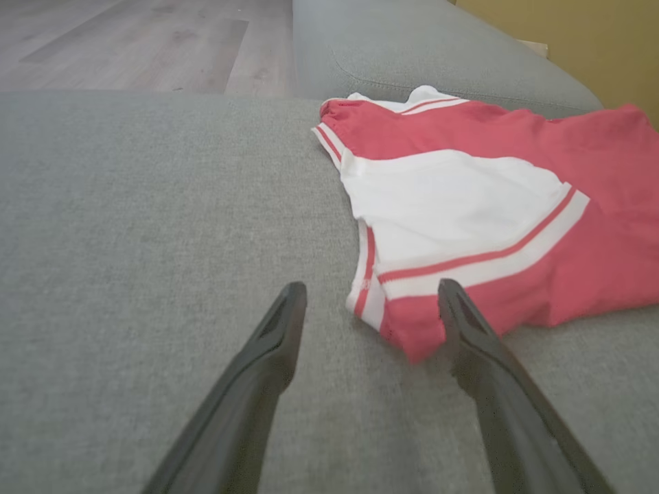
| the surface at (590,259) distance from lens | 15.4 cm |
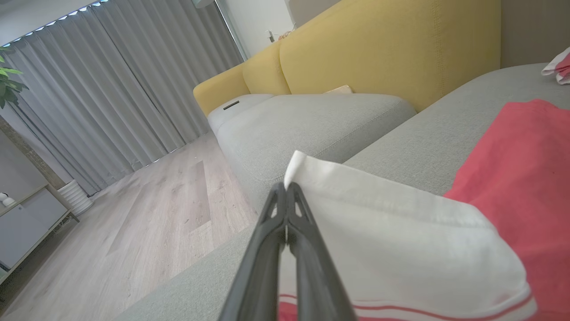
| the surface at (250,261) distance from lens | 6.4 cm |
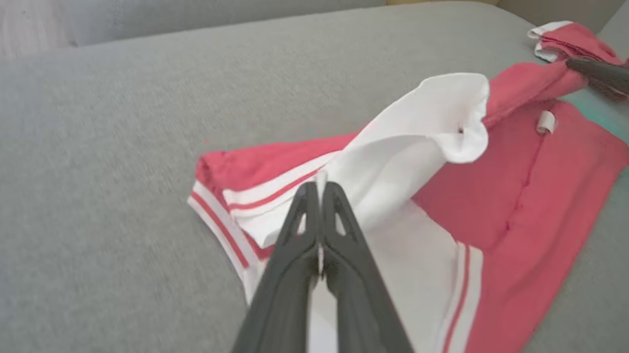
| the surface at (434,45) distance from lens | 40.8 cm |
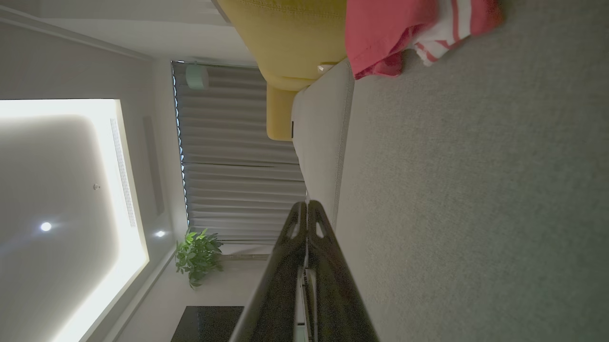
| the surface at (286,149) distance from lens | 387.8 cm |
